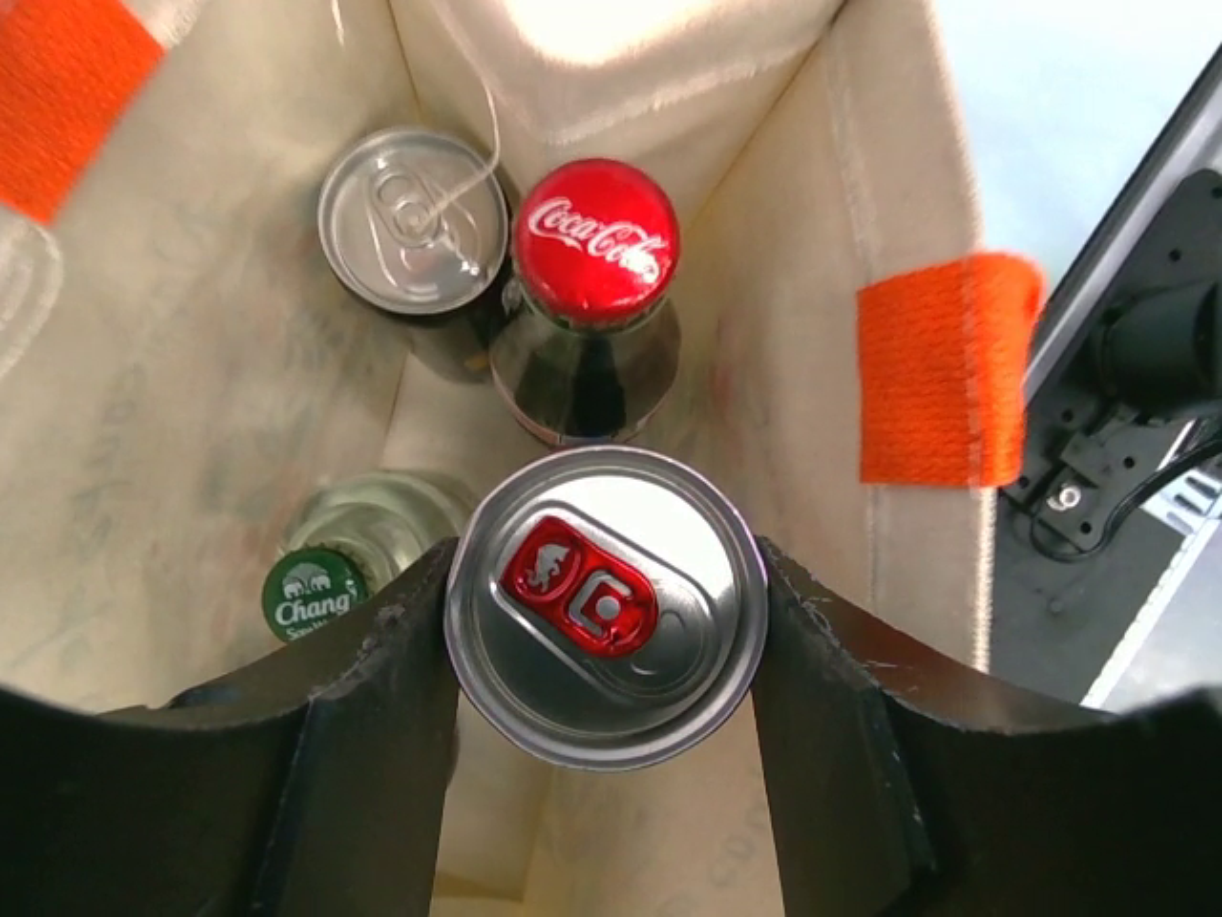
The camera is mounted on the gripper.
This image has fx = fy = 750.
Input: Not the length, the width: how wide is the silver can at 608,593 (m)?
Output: My estimate is 0.051 m.
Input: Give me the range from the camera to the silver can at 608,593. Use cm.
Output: Looks like 11.7 cm.
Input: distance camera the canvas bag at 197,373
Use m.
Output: It's roughly 0.202 m from the lens.
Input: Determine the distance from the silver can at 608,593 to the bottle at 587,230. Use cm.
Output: I get 5.8 cm.
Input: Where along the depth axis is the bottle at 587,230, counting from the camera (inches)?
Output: Close to 4.7 in.
